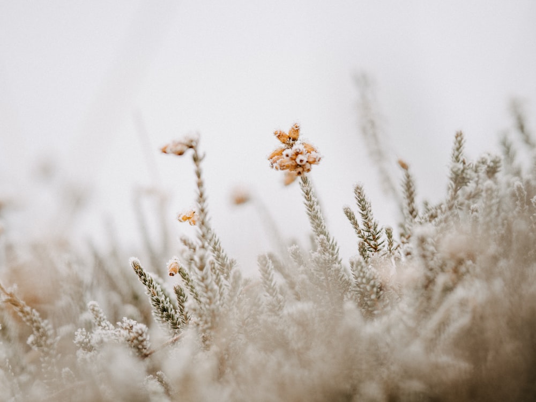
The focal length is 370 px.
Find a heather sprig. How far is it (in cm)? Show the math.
Pixel: (158, 300)
Endpoints: (132, 258), (179, 332)
Apparent span = √((179 - 132)² + (332 - 258)²) = 88 px
True span ≈ 2.8 cm
Distance from the camera = focal length × true span / apparent span = 370 × 2.8 / 88 = 11.8 cm
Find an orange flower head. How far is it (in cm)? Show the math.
Pixel: (293, 154)
Endpoints: (289, 130), (299, 175)
Apparent span = √((299 - 289)² + (175 - 130)²) = 46 px
True span ≈ 1.7 cm
Distance from the camera = focal length × true span / apparent span = 370 × 1.7 / 46 = 13.7 cm
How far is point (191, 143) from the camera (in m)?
0.110
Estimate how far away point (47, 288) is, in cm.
18.9
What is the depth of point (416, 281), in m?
0.096
